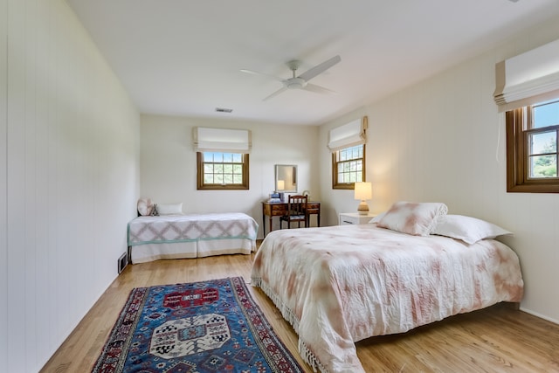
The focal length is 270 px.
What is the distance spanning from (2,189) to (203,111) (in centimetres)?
374

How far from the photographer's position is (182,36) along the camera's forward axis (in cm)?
236

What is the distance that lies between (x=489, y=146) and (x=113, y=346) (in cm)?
360

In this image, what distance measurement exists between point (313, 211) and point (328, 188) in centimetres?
67

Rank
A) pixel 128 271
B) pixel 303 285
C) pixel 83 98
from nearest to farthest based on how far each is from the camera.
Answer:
pixel 303 285 → pixel 83 98 → pixel 128 271

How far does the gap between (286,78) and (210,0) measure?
146cm

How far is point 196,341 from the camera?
192 centimetres

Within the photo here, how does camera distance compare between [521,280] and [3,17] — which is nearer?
[3,17]

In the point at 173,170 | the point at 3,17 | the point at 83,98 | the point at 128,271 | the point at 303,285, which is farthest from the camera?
the point at 173,170

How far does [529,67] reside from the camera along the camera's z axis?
88.7 inches

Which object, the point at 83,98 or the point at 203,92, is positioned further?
the point at 203,92

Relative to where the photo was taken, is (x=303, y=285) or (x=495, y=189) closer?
(x=303, y=285)

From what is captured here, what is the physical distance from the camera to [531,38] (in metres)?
2.30

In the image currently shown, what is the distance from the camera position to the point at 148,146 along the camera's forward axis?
4938 millimetres

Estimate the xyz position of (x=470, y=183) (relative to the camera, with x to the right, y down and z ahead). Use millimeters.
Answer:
(1977, -27, 2789)

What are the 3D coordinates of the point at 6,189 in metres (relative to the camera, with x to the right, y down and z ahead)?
(-1.32, 0.01, 1.30)

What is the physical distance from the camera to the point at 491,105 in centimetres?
259

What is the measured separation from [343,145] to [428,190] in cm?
192

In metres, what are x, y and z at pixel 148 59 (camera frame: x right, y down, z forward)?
(-1.37, -1.32, 2.81)

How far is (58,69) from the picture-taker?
186 cm

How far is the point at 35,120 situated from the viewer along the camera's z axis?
5.10 ft

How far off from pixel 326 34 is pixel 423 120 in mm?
1764

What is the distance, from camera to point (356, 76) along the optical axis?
3.24m
